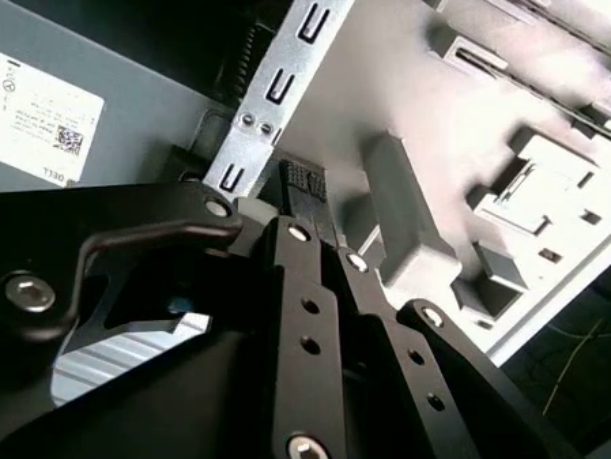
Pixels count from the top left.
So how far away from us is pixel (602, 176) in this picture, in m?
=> 0.40 metres
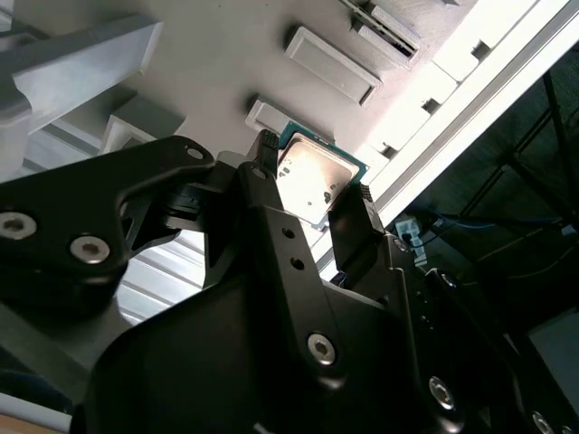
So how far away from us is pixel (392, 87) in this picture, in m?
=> 0.22 metres
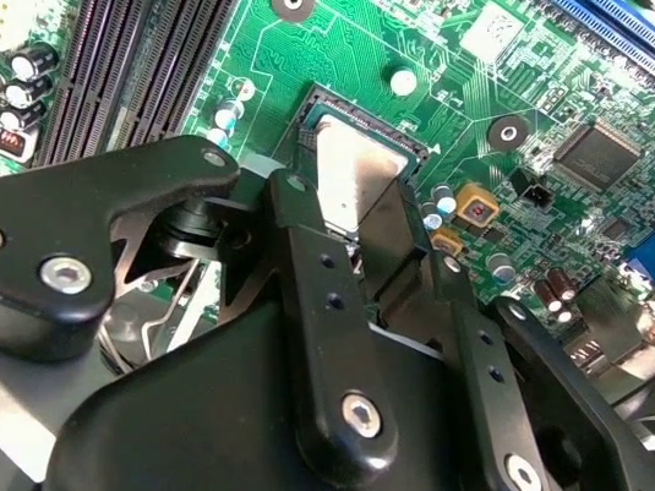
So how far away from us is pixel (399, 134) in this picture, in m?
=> 0.15 metres
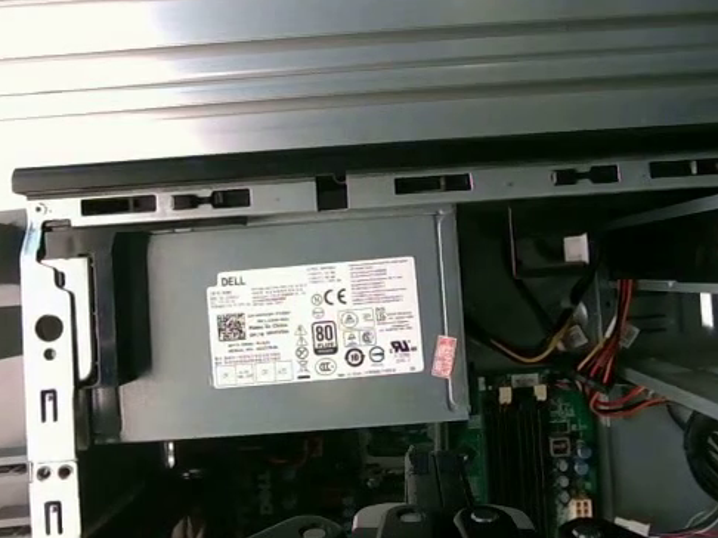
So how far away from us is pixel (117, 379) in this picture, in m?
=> 0.21 metres
